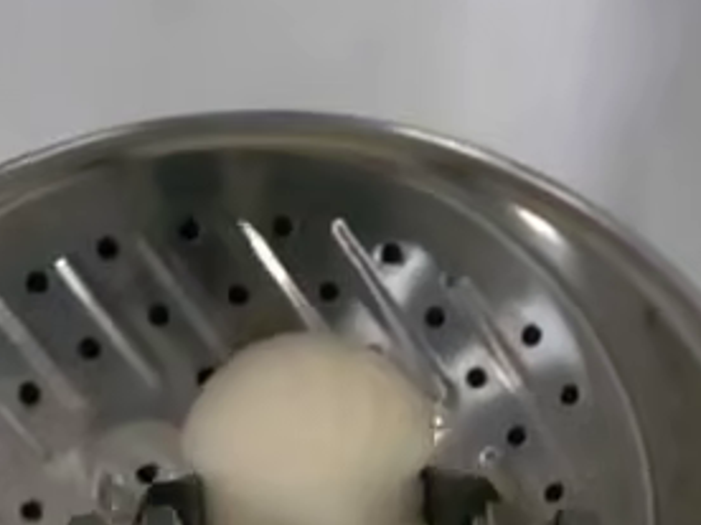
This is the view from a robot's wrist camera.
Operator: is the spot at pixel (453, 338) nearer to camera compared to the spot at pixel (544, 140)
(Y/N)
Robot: Y.
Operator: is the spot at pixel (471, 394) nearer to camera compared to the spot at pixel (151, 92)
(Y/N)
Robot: Y.
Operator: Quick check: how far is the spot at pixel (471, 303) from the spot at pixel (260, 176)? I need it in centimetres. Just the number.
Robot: 7.9
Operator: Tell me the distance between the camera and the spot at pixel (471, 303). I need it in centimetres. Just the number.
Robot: 27.1
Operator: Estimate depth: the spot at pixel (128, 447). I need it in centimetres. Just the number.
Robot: 25.3
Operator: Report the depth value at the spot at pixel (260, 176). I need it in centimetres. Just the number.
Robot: 24.9
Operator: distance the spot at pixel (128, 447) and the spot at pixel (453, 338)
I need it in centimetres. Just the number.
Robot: 10.9
